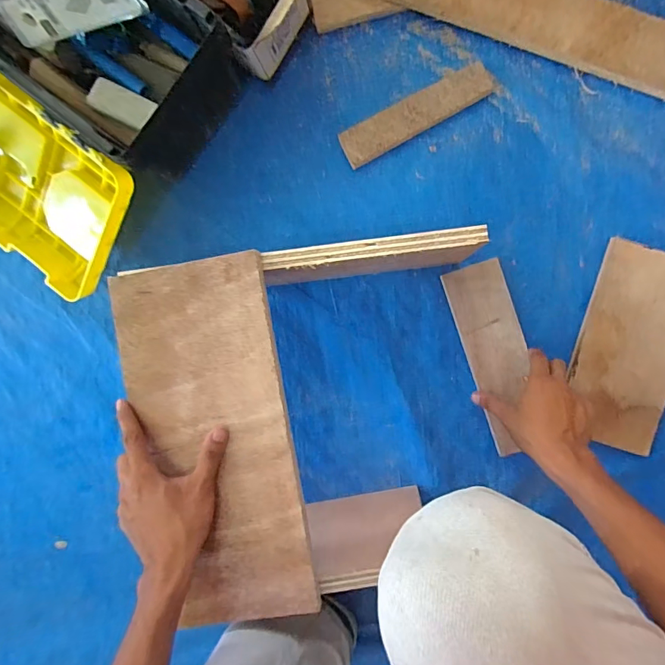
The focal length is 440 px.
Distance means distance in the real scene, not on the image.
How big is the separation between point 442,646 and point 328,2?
2.329 ft

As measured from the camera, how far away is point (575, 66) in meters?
0.566

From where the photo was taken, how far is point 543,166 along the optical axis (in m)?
0.587

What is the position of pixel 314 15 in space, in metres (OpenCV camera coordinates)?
(-0.024, -0.435, 0.595)

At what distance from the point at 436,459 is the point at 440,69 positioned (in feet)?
1.776

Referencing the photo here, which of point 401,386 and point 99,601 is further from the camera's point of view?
point 99,601

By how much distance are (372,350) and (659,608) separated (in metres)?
0.388

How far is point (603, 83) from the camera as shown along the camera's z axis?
1.880 ft

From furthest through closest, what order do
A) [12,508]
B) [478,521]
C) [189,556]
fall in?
[12,508] → [189,556] → [478,521]

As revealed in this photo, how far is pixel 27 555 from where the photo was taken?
0.704 meters

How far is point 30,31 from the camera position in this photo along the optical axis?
19.10 inches

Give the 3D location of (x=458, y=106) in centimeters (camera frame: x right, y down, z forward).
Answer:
(17.0, -30.3, 58.1)

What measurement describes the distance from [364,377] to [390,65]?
1.434 ft

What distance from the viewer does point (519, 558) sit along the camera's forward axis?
24.1 cm

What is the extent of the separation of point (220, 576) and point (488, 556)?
32.2 cm

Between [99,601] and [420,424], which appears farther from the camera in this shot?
[99,601]

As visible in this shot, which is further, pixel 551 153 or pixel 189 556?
pixel 551 153

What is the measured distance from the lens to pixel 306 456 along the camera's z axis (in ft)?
2.103

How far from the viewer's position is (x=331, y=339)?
62.5cm

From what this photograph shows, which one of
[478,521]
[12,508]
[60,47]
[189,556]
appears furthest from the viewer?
[12,508]

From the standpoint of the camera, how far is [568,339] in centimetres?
58.9

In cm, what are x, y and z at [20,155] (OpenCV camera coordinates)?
(-42.6, -24.2, 60.5)

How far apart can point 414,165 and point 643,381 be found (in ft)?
1.379
